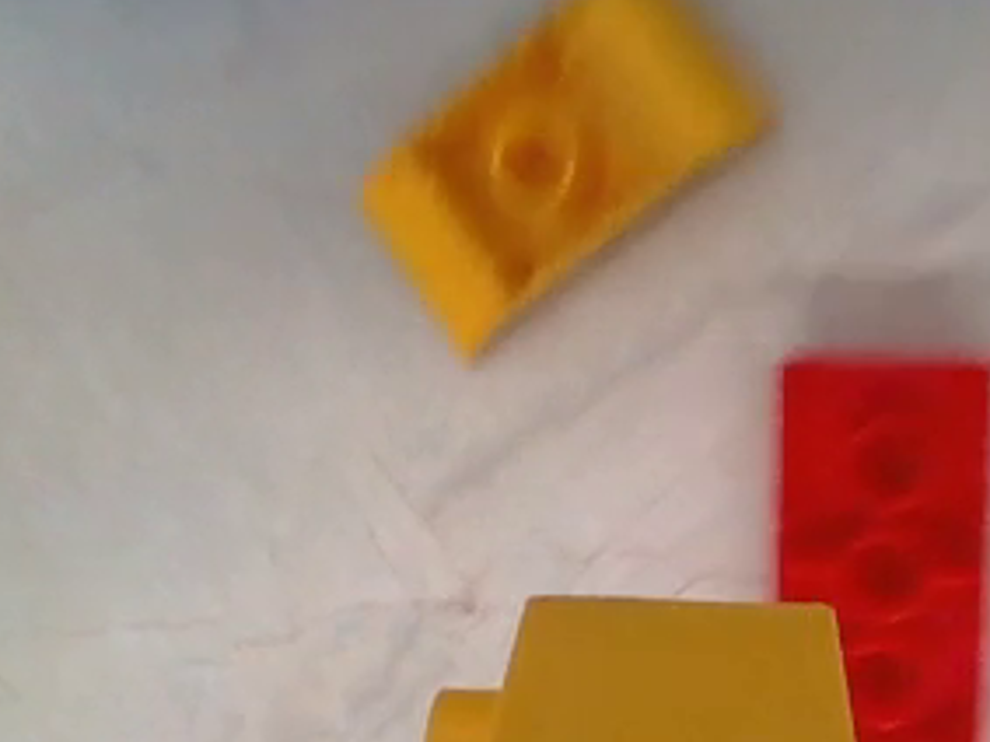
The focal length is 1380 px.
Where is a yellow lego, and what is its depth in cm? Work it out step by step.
Location: (620, 96)
Edge pixels: (404, 268), (708, 32)
Apparent span = sqrt((708 - 404)^2 + (268 - 32)^2) = 385 px
True span: about 5.9 cm
Distance from the camera = focal length * true span / apparent span = 1380 * 5.9 / 385 = 21.1 cm
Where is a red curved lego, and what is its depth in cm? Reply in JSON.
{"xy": [883, 439], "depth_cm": 19.9}
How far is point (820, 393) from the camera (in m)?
0.20
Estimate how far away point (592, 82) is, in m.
0.20
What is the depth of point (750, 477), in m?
0.23
